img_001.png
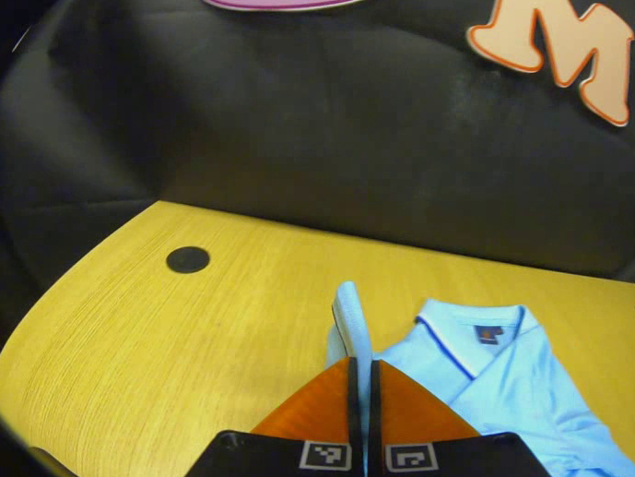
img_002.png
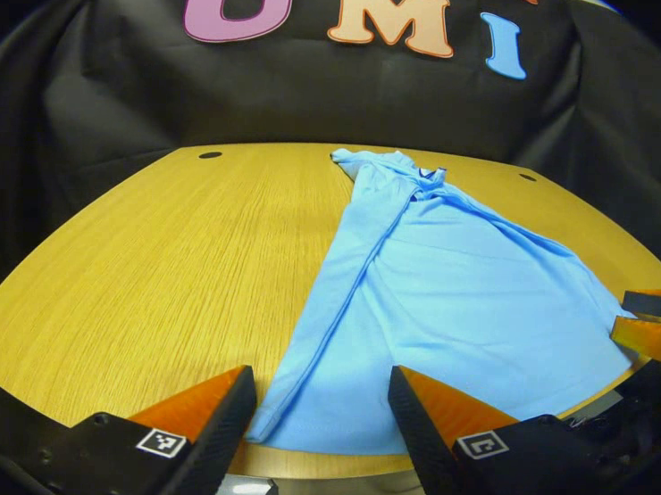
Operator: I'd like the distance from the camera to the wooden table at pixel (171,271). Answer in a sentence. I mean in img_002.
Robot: Relative to the camera, the wooden table at pixel (171,271) sits at a depth of 8.8 in.
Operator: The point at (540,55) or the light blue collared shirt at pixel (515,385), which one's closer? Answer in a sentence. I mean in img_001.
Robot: Between the light blue collared shirt at pixel (515,385) and the point at (540,55), the lens is nearest to the light blue collared shirt at pixel (515,385).
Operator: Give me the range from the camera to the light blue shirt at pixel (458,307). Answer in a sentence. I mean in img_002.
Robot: The distance between the lens and the light blue shirt at pixel (458,307) is 7.9 in.
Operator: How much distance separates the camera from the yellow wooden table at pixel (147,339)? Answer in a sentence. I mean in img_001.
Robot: The range from the camera to the yellow wooden table at pixel (147,339) is 8.3 in.
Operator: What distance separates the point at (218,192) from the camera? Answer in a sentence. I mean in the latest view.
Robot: In camera coordinates, the point at (218,192) has a depth of 14.9 in.
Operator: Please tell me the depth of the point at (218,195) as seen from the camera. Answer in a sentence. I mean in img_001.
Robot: The camera's distance to the point at (218,195) comes out to 15.4 in.
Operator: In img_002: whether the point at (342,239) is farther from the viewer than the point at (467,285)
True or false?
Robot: True.
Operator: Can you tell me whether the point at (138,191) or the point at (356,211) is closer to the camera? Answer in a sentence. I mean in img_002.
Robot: Measured from the camera, the closer of the point at (138,191) and the point at (356,211) is the point at (356,211).
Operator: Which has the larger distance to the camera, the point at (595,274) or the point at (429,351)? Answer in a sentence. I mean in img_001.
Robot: From the camera's viewpoint, the farther of the point at (595,274) and the point at (429,351) is the point at (595,274).
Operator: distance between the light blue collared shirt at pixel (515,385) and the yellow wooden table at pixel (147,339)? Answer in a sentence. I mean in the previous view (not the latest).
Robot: The 3D distance between the light blue collared shirt at pixel (515,385) and the yellow wooden table at pixel (147,339) comes to 13.0 in.
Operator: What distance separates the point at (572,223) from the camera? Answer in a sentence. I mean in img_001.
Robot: Relative to the camera, the point at (572,223) sits at a depth of 13.6 in.
